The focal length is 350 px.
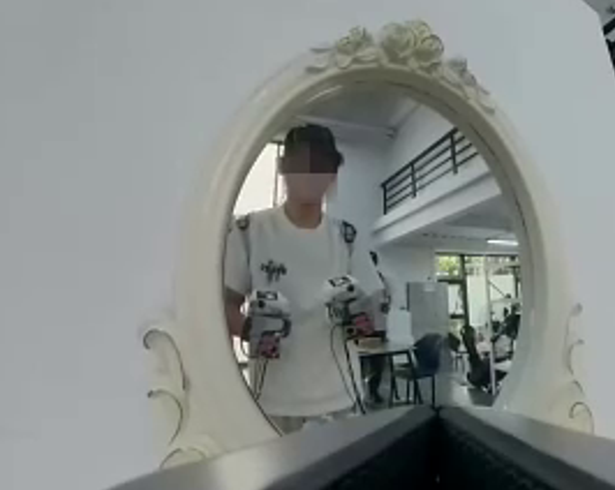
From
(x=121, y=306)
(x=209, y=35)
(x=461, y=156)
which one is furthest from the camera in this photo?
(x=461, y=156)

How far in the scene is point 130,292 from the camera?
0.383 metres

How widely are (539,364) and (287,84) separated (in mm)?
534

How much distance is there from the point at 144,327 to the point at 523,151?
57.8cm

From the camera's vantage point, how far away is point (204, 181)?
406 millimetres

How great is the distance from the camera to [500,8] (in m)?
0.556

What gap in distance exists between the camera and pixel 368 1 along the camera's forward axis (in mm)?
484

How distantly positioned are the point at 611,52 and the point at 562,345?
139.98 inches

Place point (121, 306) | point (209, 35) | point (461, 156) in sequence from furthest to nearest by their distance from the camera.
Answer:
point (461, 156) → point (209, 35) → point (121, 306)

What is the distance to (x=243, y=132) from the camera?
1.374 ft

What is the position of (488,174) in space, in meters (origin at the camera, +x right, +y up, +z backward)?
(0.288, 0.118, -0.504)

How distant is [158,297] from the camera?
0.385m

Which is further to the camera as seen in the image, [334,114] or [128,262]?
[334,114]

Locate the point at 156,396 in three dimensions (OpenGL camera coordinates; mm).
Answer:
(-167, -156, -371)

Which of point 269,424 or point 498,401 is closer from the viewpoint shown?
point 269,424

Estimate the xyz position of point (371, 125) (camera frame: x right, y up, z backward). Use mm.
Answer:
(84, 171, -480)

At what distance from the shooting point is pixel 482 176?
0.503 metres

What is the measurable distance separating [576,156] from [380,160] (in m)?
0.417

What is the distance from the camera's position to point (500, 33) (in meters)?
0.536

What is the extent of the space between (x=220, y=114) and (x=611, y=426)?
0.813 metres

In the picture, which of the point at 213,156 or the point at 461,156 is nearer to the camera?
the point at 213,156

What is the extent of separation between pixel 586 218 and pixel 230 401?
0.640 m

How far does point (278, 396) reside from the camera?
0.403m
